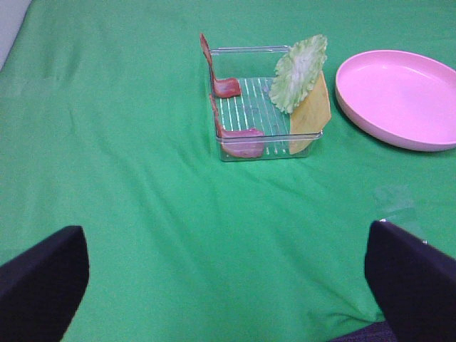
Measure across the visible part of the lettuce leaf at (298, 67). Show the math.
Actual span ≈ 11.2 cm
Opposite edges: (279, 109), (313, 36)
Span in pixels = √((313 - 279)² + (109 - 36)²) = 81 px
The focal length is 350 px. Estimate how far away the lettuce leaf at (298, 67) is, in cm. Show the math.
Depth = focal length · actual span / span in pixels = 350 · 11.2 / 81 = 48.4 cm
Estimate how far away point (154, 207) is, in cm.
41.1
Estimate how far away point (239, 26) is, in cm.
66.9
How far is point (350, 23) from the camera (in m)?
0.69
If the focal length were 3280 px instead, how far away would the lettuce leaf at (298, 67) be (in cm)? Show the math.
Depth = focal length · actual span / span in pixels = 3280 · 11.2 / 81 = 453.5 cm
